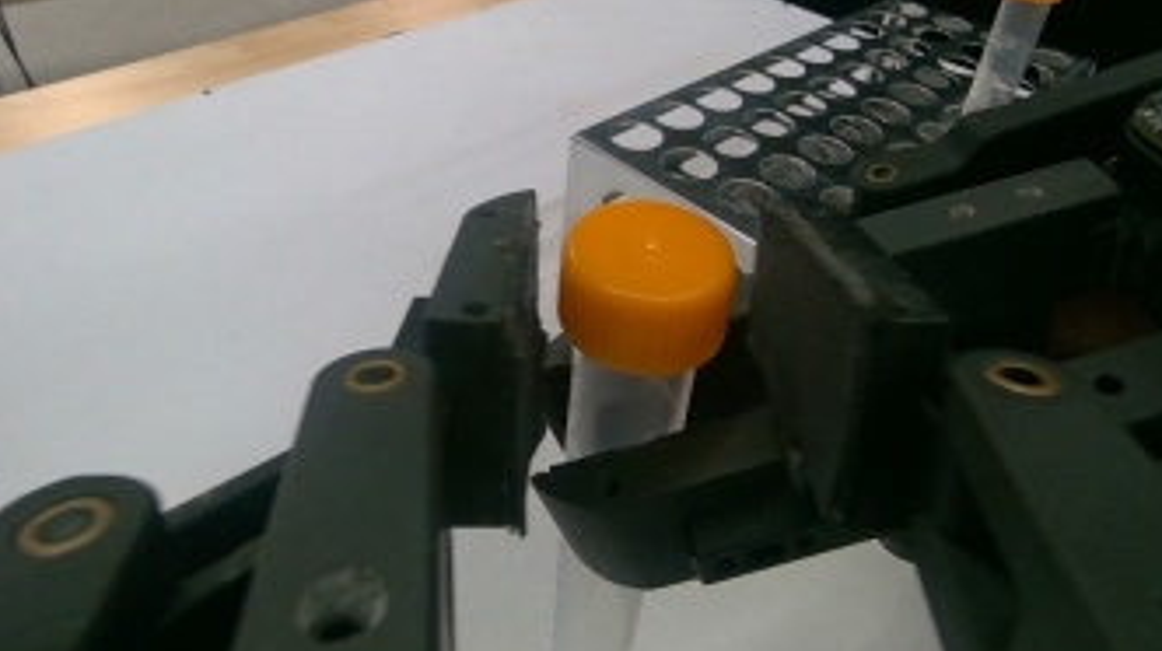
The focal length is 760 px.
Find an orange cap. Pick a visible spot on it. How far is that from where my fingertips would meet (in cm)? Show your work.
Where the fingertips would meet: pixel (637, 258), depth ≈ 11.2 cm
Orange cap: pixel (649, 257), depth ≈ 9.5 cm
Ahead = object depth - fingertip depth = 9.5 - 11.2 = -1.7 cm
Right of the fingertips ≈ 0.0 cm
Down from the fingertips ≈ 0.0 cm
Distance = √(ahead² + right² + down²) = √((-1.7)² + 0.0² + 0.0²) = 1.7 cm
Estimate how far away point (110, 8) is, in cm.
204.1
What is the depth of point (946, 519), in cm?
6.8
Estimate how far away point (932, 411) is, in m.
0.07
